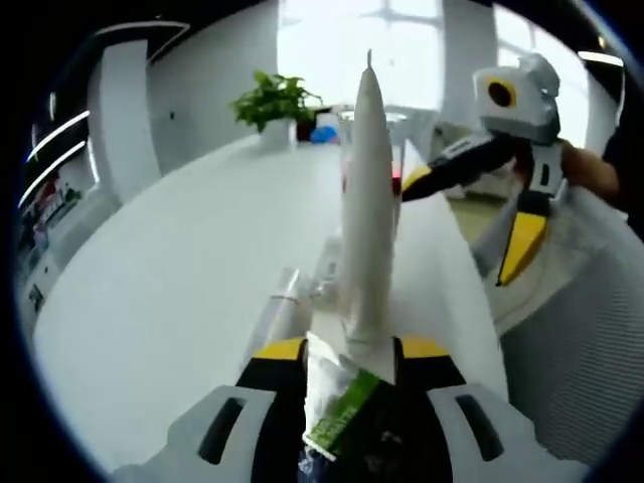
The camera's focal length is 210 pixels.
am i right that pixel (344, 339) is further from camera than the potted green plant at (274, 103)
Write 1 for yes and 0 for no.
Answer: 0
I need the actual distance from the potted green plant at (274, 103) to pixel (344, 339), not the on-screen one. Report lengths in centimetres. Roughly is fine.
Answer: 86 centimetres
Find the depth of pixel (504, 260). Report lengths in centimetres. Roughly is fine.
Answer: 10 centimetres
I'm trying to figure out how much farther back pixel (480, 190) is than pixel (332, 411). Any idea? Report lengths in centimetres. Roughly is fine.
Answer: 160 centimetres
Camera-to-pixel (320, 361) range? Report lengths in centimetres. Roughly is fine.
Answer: 16 centimetres
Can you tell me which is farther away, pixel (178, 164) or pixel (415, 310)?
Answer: Pixel (178, 164)
